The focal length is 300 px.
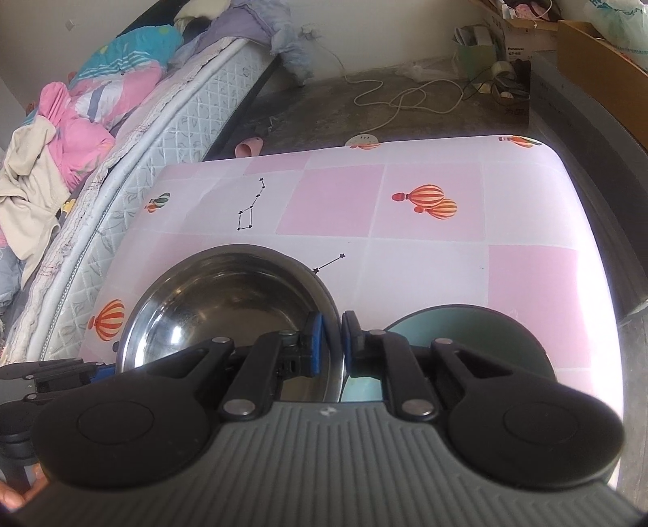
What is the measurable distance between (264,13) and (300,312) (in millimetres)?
1356

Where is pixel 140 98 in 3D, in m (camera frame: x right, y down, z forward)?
(-0.724, -0.575, 0.905)

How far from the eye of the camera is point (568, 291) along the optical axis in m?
0.173

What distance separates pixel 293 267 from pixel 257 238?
0.159 m

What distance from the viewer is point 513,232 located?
0.216 meters

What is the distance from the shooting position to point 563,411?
0.043 m

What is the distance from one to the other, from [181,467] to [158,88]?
1255mm

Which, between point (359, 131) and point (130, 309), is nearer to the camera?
point (130, 309)

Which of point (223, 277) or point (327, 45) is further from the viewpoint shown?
point (327, 45)

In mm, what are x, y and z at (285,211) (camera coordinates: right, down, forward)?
(-46, -39, 324)

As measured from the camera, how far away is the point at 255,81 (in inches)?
45.56

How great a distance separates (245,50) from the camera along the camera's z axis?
1044 millimetres

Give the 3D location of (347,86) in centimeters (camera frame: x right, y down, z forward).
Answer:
(10.0, -81.5, 139.0)

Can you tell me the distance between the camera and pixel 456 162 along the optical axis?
10.92 inches

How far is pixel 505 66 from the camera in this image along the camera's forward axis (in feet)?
2.796

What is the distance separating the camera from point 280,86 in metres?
1.551

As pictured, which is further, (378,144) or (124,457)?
(378,144)

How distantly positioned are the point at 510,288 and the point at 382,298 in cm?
10.0

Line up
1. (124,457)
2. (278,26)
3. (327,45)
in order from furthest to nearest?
(327,45), (278,26), (124,457)

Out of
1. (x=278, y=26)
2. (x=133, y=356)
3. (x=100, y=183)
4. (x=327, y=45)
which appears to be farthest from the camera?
(x=327, y=45)

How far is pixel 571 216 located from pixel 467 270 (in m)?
0.119

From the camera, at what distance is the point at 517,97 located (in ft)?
2.697

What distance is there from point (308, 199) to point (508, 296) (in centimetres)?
21.9
